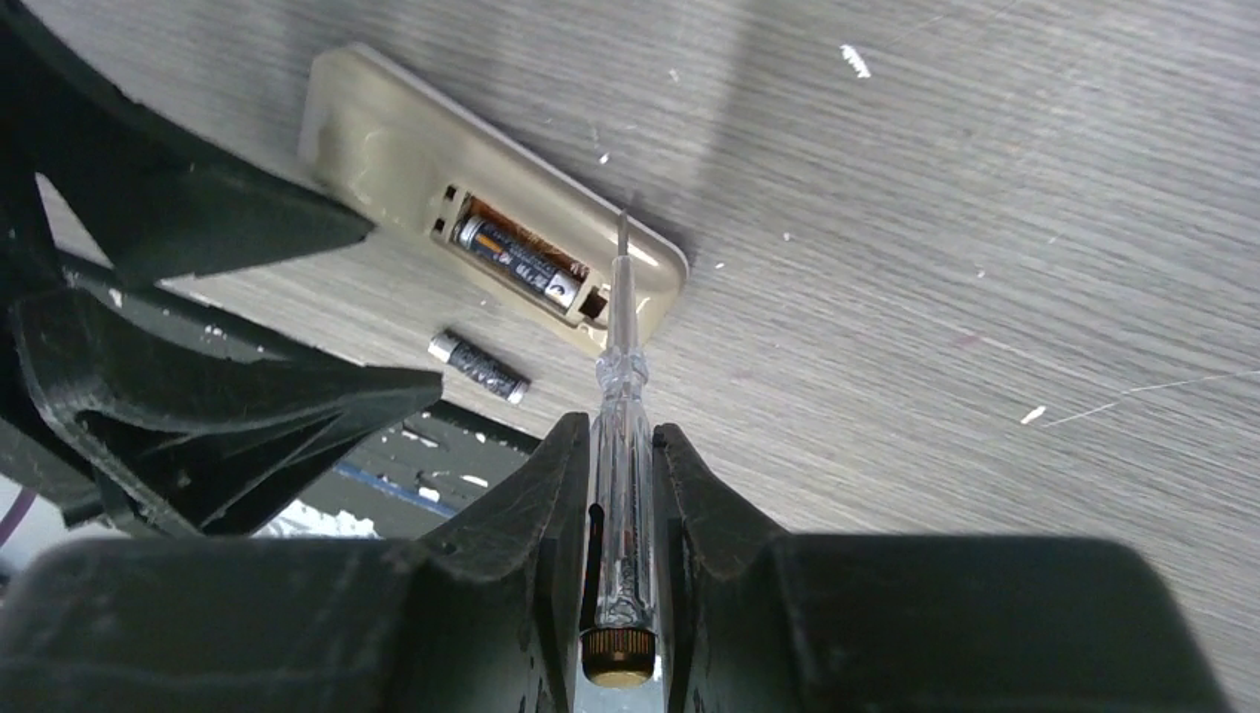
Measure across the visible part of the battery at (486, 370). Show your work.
Actual size ≈ 4.2 cm
Opposite edges: (432, 338), (524, 393)
Size in pixels = √((524 − 432)² + (393 − 338)²) = 107 px
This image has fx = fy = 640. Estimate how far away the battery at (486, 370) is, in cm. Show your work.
Depth = focal length × actual size ÷ size in pixels = 640 × 4.2 ÷ 107 = 25.1 cm
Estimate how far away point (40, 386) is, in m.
0.10
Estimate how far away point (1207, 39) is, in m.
0.14
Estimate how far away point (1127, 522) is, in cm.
21.7
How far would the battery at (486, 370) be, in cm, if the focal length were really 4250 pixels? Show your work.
Depth = focal length × actual size ÷ size in pixels = 4250 × 4.2 ÷ 107 = 166.8 cm
